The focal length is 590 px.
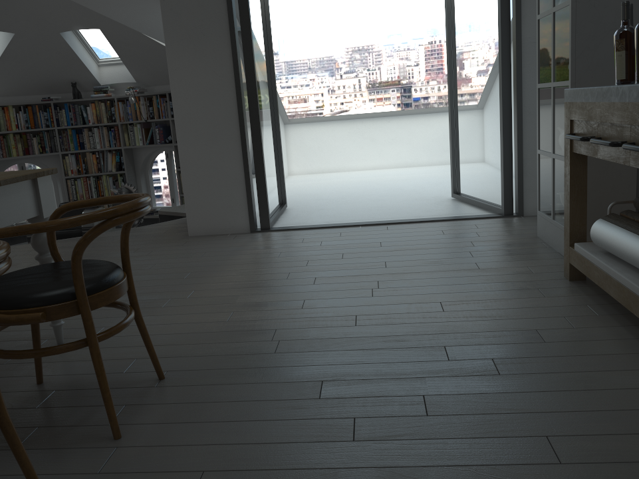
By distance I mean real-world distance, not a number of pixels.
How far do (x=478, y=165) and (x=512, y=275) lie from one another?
1917 centimetres

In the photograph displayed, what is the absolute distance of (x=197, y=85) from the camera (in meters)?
4.61

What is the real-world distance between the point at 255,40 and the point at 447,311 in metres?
9.99

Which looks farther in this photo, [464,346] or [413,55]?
[413,55]

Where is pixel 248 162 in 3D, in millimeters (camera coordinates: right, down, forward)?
(-570, -616, 4707)

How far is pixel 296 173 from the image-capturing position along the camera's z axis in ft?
28.4

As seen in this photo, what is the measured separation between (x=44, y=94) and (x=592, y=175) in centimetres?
841

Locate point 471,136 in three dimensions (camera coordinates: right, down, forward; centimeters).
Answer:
(556, -379, 2150)

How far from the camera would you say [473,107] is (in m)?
21.4

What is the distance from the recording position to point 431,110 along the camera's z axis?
8.23 meters

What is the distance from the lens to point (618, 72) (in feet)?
8.29

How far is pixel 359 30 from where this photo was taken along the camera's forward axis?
20.5 meters

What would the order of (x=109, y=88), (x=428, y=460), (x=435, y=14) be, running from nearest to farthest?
(x=428, y=460) → (x=109, y=88) → (x=435, y=14)

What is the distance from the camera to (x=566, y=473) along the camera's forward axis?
1539mm

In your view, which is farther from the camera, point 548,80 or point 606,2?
point 548,80

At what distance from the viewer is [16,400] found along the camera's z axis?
2.19 metres

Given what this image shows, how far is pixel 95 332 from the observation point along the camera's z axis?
1.84 m

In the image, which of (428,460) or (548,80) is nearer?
(428,460)

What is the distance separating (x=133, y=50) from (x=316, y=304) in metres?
6.64

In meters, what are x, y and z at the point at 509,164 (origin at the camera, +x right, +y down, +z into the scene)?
(1.48, -0.58, 4.58)

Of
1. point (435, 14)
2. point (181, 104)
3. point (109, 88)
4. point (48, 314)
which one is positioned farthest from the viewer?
point (435, 14)

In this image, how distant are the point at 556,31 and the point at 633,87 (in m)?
16.7

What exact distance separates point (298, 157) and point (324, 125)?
59 cm
